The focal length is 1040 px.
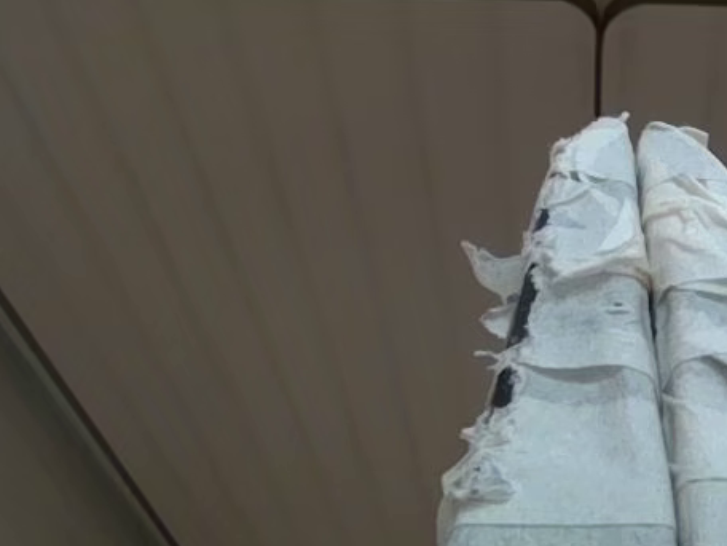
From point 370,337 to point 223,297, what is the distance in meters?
0.107

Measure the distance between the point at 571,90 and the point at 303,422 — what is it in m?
0.449

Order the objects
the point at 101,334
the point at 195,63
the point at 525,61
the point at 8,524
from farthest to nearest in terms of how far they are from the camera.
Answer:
the point at 8,524 > the point at 101,334 > the point at 195,63 > the point at 525,61

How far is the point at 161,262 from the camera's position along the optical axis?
0.738 metres

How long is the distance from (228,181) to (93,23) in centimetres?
12.8

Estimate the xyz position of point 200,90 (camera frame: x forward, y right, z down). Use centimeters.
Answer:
(59.2, -8.8, -10.2)

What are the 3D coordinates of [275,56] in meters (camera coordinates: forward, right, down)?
(0.561, -0.045, -0.115)

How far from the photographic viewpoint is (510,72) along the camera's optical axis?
536mm

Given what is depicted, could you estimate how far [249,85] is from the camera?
58.3cm

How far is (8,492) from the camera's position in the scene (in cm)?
93.7

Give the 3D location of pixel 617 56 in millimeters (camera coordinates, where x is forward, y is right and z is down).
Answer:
(514, 130, -111)

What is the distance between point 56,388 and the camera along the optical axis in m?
0.952

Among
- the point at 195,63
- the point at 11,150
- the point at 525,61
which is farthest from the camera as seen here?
the point at 11,150

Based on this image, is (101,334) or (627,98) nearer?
(627,98)

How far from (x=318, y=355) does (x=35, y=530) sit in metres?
0.352

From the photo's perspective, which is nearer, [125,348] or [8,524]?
[125,348]

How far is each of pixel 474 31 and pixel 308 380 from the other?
39.2 centimetres

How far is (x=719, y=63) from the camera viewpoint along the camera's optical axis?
0.504 metres

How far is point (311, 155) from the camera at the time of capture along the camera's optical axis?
0.620 m

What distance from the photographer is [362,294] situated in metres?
0.726

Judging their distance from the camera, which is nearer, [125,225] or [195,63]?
[195,63]

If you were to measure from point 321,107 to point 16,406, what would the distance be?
1.566 feet

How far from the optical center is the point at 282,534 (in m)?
1.110
